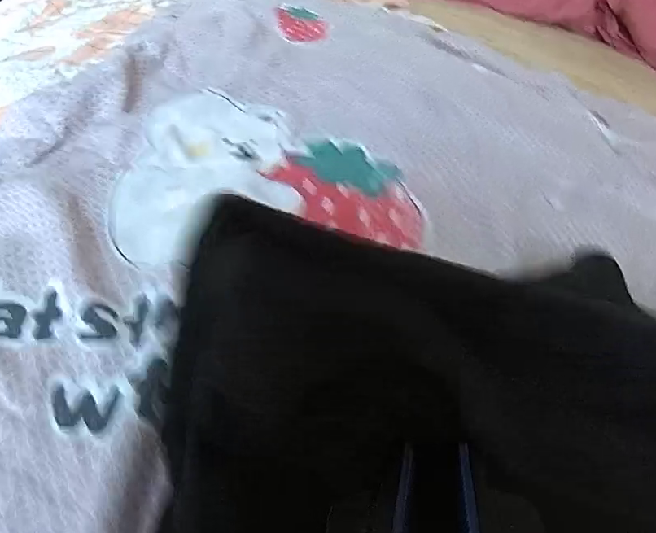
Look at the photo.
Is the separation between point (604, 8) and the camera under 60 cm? Nope.
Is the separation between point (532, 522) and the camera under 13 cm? Yep.
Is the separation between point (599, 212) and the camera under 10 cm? Nope.
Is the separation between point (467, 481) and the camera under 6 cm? Nope.
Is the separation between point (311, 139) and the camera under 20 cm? Nope.
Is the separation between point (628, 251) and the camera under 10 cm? Nope.
